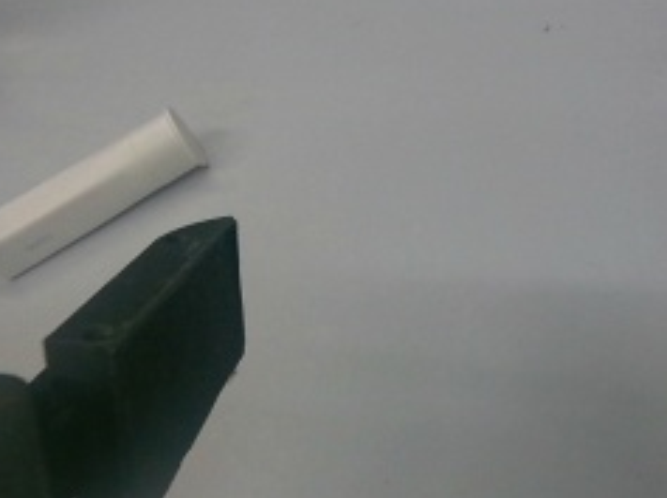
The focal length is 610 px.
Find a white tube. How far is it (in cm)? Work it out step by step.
Pixel: (88, 209)
Endpoints: (67, 170), (100, 225)
Size in pixels = sqrt((100 - 67)^2 + (225 - 170)^2) = 64 px
True size: about 2.4 cm
Distance from the camera = focal length * true size / size in pixels = 610 * 2.4 / 64 = 22.9 cm
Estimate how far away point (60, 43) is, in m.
0.34
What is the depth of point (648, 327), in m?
0.17
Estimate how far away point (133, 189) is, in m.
0.23
